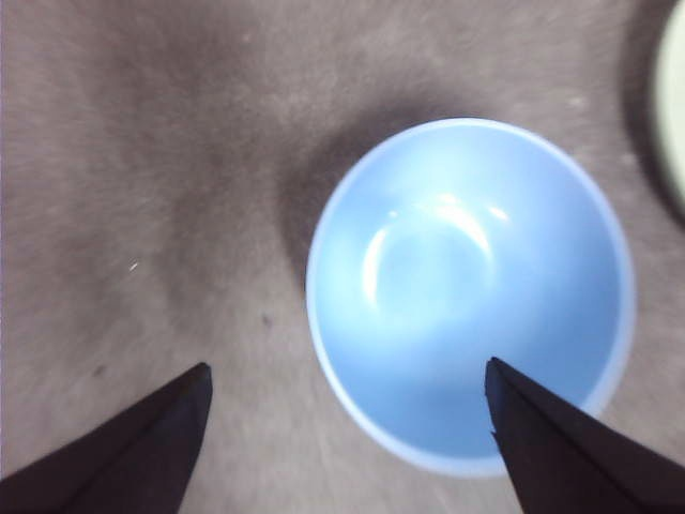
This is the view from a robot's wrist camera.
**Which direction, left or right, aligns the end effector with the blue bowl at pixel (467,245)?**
Right.

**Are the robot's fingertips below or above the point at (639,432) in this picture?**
Above.

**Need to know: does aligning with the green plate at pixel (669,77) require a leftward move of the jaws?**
No.

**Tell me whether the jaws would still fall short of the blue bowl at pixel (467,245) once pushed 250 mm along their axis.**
No.

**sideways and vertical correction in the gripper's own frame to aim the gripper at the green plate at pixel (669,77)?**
17.2 cm right, 7.0 cm up.

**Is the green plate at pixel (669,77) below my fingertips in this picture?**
No.

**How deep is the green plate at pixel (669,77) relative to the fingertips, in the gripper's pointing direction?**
17.6 cm.

